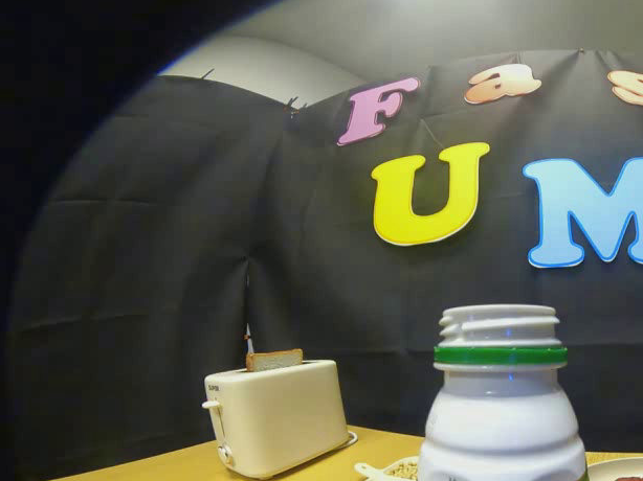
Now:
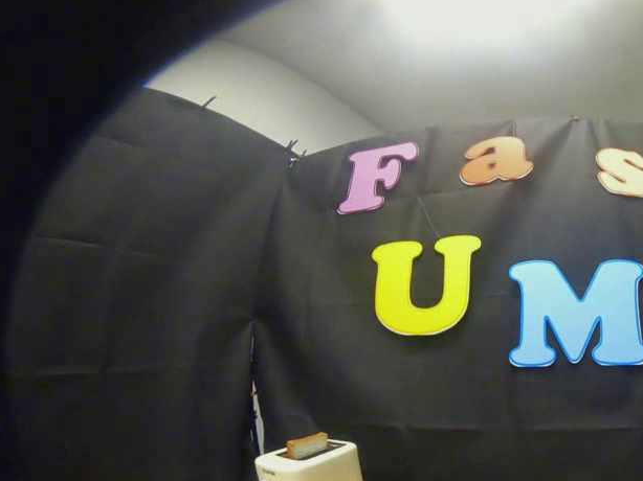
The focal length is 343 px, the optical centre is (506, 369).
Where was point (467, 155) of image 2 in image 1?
[471, 81]
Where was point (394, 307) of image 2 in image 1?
[394, 219]
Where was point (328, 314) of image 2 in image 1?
[323, 238]
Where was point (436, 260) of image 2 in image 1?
[440, 169]
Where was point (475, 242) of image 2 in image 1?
[483, 147]
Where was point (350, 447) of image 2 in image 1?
[326, 363]
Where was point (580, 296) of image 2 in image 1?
[608, 191]
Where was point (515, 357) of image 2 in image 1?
[536, 256]
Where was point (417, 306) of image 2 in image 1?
[419, 214]
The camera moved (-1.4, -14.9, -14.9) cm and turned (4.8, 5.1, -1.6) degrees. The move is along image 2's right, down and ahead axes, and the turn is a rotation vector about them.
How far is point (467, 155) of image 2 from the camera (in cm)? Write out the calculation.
Same point in image 1: (471, 81)
Lens distortion: too large to triangulate
Depth ≈ 79.6 cm
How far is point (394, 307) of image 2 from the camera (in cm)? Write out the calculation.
Same point in image 1: (394, 219)
Lens distortion: too large to triangulate
Depth ≈ 81.3 cm
